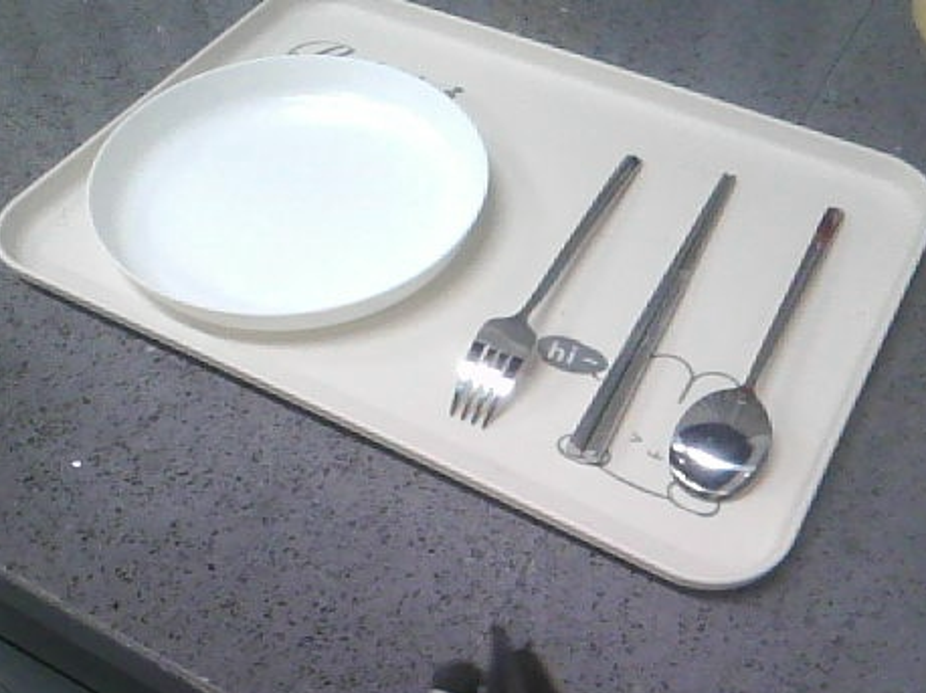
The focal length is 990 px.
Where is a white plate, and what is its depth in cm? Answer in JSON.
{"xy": [278, 192], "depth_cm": 47.9}
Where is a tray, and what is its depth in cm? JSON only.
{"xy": [557, 116], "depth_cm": 51.9}
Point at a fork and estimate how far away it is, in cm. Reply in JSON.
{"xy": [504, 344], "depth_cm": 41.0}
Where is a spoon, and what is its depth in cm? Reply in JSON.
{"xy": [718, 449], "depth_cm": 38.9}
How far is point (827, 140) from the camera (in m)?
0.494
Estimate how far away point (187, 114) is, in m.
0.503
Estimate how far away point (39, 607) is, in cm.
36.9
